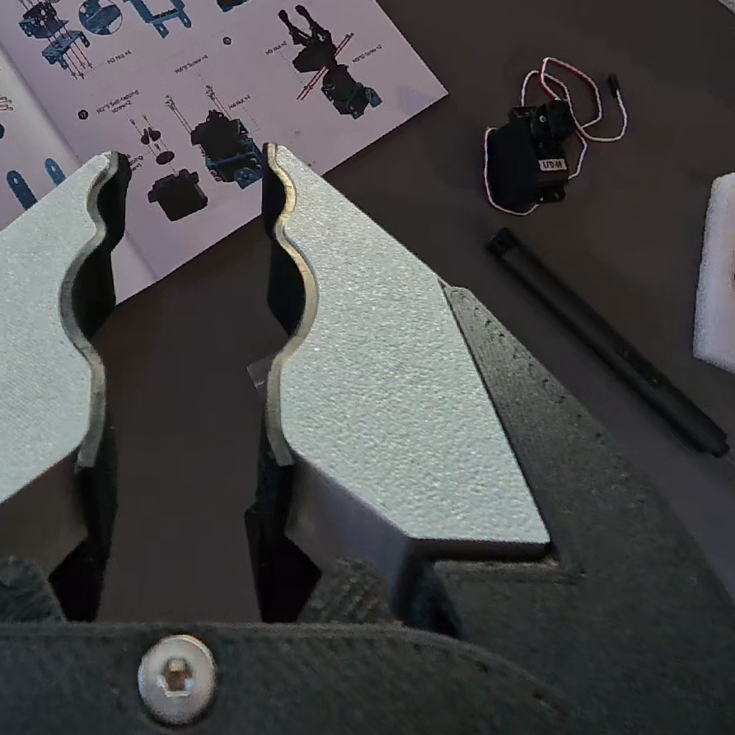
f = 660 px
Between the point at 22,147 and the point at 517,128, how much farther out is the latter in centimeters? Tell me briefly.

8.5 centimeters farther.

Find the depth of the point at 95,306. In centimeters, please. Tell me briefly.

Approximately 10.0 centimeters.

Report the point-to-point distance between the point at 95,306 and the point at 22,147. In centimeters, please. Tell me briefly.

Best guess: 24.0 centimeters.

